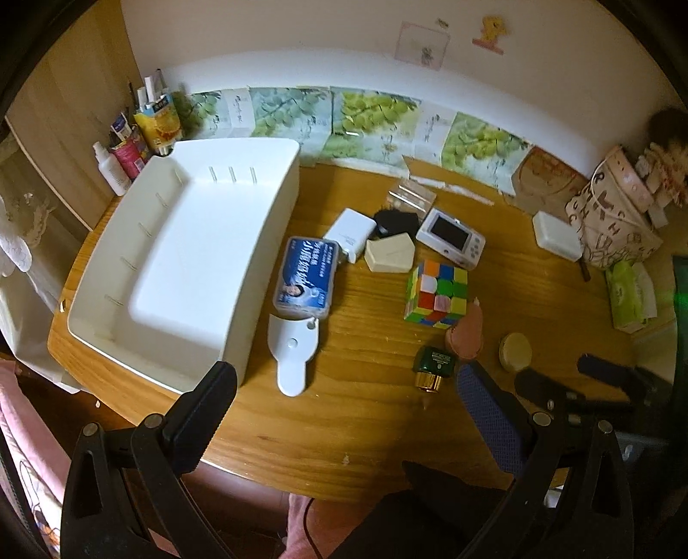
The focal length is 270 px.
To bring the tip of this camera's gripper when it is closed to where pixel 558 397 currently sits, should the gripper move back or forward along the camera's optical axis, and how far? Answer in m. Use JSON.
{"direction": "back", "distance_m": 0.033}

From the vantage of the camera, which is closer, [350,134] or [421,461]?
[421,461]

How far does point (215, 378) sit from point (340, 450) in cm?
20.7

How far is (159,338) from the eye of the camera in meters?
0.270

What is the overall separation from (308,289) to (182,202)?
0.278m

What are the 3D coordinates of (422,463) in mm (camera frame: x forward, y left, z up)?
(235, -85, -194)

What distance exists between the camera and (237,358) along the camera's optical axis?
230mm

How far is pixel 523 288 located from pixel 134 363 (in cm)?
50.9

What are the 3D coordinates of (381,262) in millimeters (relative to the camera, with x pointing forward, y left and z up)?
(302, -42, 29)

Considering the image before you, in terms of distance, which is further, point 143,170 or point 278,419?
point 143,170

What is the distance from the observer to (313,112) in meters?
0.398

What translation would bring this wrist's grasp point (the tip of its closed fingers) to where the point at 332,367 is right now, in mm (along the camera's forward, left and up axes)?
(145, 13, -51)

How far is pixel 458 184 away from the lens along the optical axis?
0.401 m

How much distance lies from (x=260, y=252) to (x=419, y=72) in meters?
0.357

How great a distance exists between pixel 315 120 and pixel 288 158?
0.535ft

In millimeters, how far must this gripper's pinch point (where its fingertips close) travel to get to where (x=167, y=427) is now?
90

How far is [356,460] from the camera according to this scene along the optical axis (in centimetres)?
23.6

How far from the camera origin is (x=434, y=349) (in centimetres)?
25.1

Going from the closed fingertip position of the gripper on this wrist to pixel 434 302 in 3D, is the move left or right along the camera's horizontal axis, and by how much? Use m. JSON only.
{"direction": "right", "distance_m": 0.089}

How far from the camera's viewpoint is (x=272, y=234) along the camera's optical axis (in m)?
0.277

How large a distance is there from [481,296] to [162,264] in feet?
1.455

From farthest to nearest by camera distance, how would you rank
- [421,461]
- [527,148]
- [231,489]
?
[231,489]
[527,148]
[421,461]

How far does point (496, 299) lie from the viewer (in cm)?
31.9

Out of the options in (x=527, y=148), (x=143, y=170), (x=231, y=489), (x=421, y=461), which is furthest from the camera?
(x=231, y=489)

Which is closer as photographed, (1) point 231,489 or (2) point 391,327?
(2) point 391,327

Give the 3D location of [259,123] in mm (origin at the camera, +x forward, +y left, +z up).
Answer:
(428, 167, 323)

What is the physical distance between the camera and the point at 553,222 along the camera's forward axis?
0.353m
